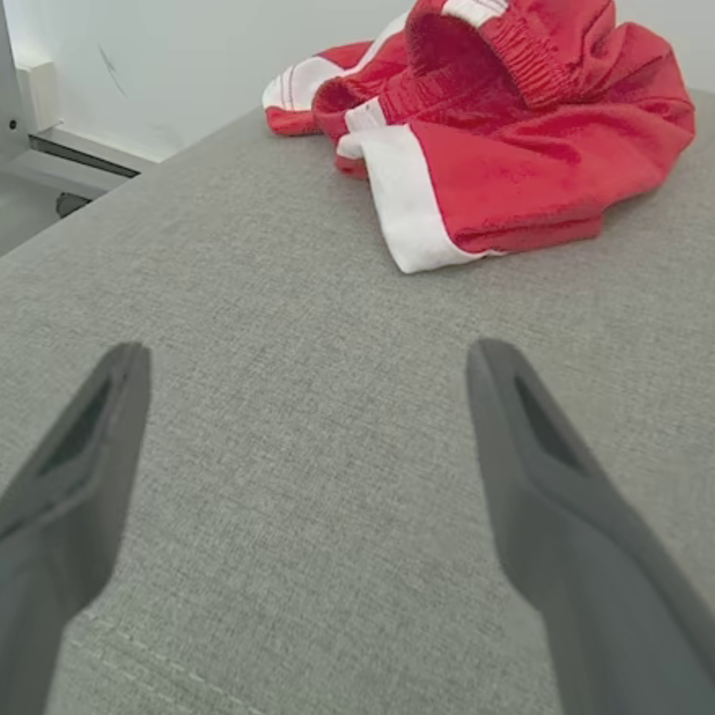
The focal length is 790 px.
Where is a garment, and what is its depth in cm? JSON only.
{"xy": [512, 111], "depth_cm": 33.1}
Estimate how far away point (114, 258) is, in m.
0.328
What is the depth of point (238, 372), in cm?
27.0
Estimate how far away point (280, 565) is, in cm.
21.9
